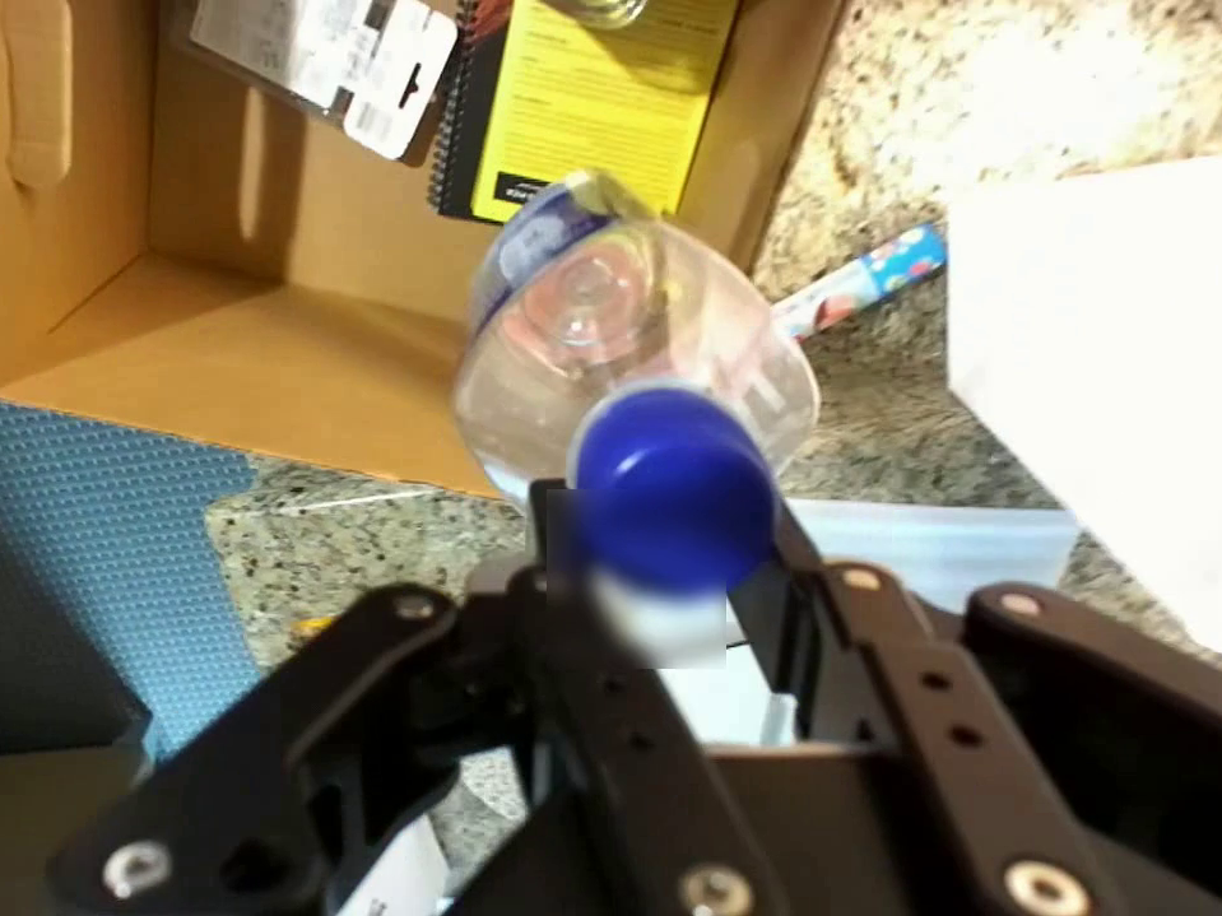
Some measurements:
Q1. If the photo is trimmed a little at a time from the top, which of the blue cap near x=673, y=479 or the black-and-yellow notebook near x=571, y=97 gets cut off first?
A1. the black-and-yellow notebook

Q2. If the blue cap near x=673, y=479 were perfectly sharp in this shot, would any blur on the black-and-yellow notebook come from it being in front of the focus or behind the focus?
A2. behind the focus

